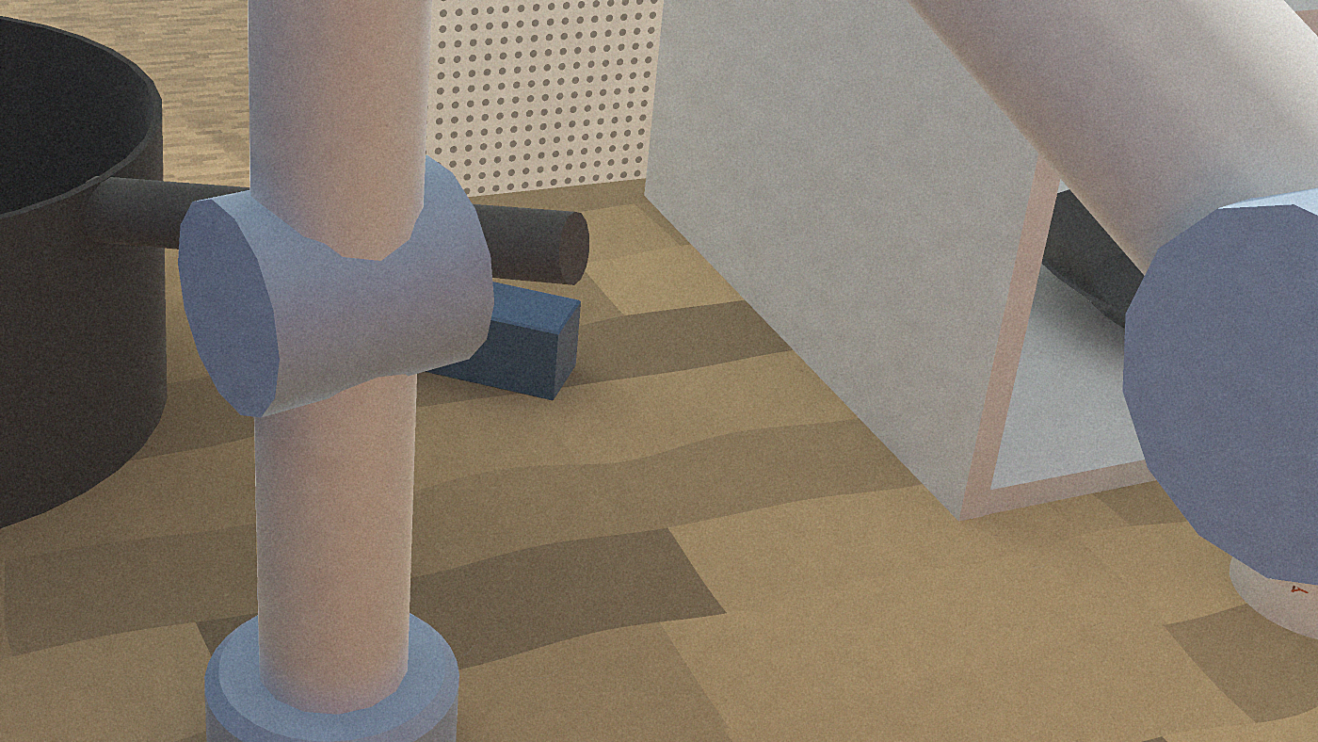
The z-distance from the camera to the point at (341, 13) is 15.7 in.
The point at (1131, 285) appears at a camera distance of 32.4 in.
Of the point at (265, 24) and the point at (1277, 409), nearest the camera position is the point at (1277, 409).
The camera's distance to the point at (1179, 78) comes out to 10.2 in.
